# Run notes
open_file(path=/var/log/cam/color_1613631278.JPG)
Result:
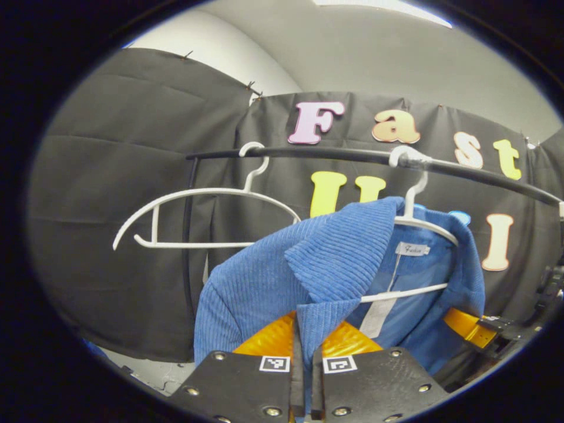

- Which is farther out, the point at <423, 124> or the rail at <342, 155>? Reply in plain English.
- The point at <423, 124> is further.
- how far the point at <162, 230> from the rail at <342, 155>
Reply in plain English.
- It's about 0.942 meters.
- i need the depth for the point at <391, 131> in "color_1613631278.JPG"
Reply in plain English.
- That's 0.755 meters.
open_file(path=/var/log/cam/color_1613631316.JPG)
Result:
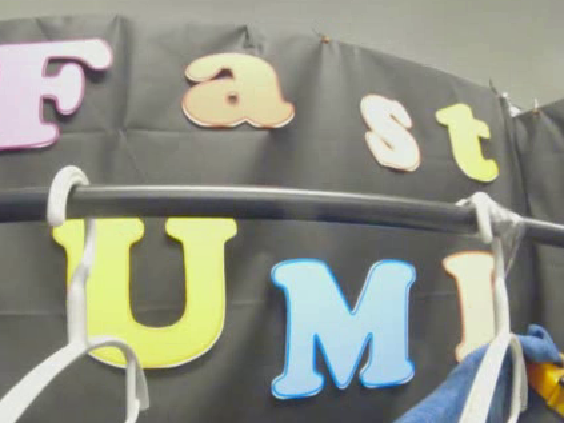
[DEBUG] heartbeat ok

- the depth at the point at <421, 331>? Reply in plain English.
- The depth is 0.962 meters.
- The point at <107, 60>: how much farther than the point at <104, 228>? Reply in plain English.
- Roughly 0.137 meters farther from the camera.
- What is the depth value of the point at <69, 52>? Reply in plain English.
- Roughly 0.845 meters.
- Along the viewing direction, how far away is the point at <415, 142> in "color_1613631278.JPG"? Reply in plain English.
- The point at <415, 142> in "color_1613631278.JPG" sits about 0.703 meters away.
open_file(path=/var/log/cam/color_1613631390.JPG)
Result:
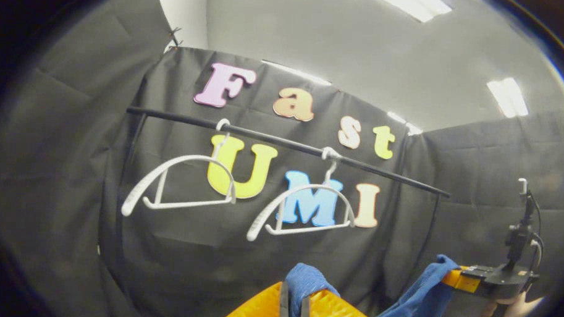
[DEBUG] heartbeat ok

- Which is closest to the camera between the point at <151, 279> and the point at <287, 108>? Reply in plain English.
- The point at <151, 279> sits closer.
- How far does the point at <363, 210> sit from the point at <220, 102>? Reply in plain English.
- I get 1.035 meters.
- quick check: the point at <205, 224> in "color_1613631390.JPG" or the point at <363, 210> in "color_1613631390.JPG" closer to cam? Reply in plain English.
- the point at <205, 224> in "color_1613631390.JPG"
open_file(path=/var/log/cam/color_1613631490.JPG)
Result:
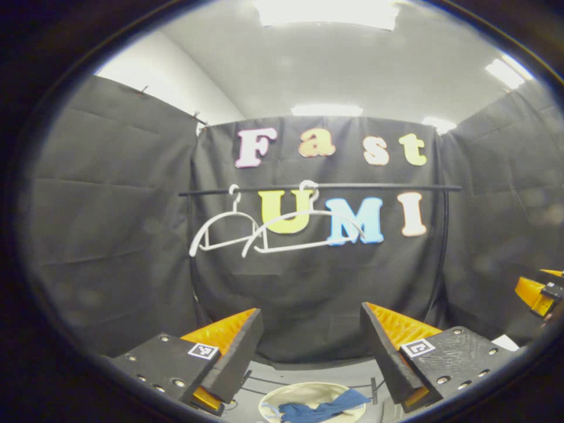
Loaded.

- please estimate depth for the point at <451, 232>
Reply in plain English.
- Approximately 0.779 meters.
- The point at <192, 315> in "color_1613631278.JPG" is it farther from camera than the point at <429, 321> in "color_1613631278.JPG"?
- Yep
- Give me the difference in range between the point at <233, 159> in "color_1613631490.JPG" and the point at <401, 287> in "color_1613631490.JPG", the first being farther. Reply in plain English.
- Close to 0.318 meters.
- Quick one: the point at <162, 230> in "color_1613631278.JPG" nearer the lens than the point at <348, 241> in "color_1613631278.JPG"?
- Nope
